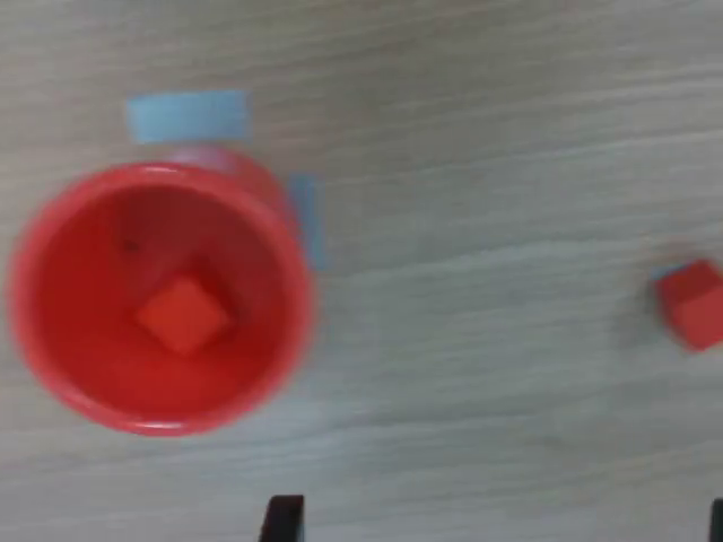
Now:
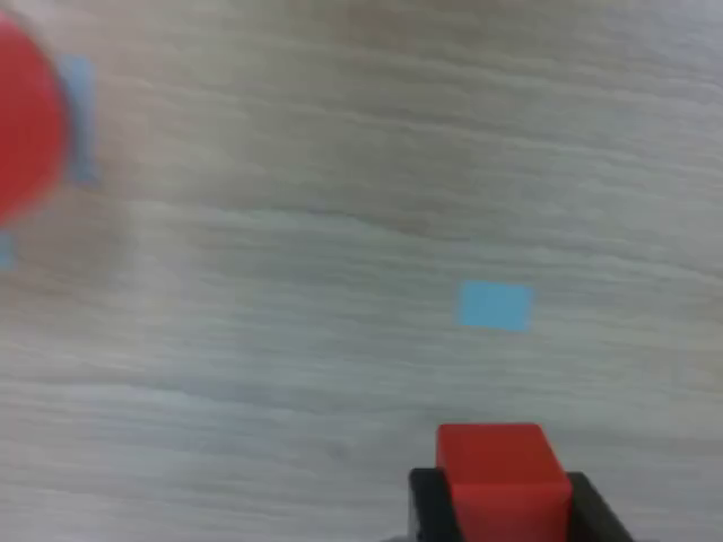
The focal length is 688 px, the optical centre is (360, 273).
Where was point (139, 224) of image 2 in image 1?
[362, 292]
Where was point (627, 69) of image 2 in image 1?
out of view
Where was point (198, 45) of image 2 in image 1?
[393, 138]
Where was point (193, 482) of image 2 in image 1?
[437, 492]
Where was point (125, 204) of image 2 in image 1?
[349, 279]
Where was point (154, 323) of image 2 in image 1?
[385, 369]
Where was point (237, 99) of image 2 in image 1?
[431, 173]
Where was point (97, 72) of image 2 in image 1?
[313, 180]
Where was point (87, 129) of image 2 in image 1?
[310, 227]
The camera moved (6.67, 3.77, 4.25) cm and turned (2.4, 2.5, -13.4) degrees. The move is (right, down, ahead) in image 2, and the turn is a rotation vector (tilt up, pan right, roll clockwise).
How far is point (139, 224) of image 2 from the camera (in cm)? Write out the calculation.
Same point in image 1: (362, 292)
Lens distortion: small
Corrected for the turn = (362, 292) rotated by (-2.4, -2.5, 13.4) degrees = (324, 317)
Disparity in x = 324 - 139 = 185 px
Pixels from centre = 324 - 360 = -36 px
Depth = (focal length * move right - pixels from centre * move ahead) / disparity = (688 * 6.67 - (-36) * 4.25) / 185 = (4588.96 - (-153)) / 185 = 4741.96 / 185 = 25.6 cm
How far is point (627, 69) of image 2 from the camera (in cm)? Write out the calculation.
Same point in image 1: out of view, so can't triangulate
Estimated depth: about 23.7 cm
